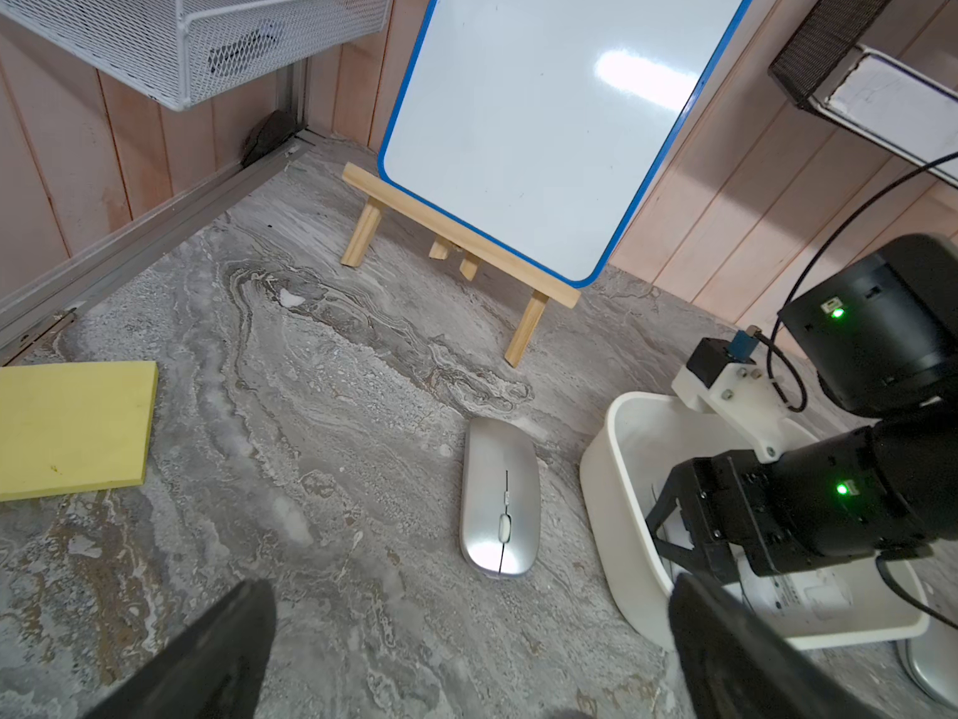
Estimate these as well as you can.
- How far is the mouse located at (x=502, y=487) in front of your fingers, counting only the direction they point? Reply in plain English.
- 15.1 centimetres in the pointing direction.
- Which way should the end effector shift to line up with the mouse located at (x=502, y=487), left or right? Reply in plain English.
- Right for the mouse located at (x=502, y=487).
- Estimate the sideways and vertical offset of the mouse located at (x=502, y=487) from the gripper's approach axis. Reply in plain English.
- Shift 2.0 centimetres right and 11.5 centimetres down.
